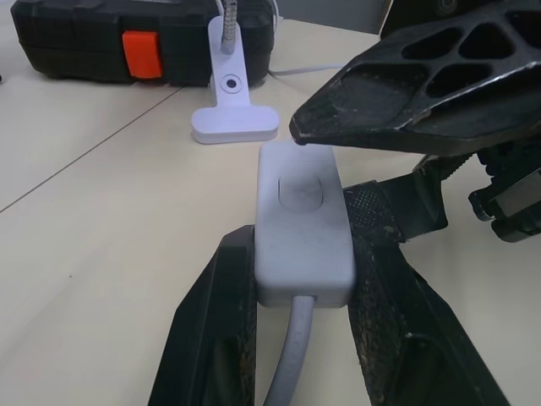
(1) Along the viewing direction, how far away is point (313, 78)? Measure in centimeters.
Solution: 37.7 centimeters
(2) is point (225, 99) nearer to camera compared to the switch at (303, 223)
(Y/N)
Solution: N
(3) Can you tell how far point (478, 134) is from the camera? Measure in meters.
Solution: 0.062 meters
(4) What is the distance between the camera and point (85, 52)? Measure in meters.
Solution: 0.310 meters
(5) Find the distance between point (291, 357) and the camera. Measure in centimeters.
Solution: 7.6 centimeters
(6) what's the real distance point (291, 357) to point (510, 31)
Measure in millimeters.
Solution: 81 millimeters
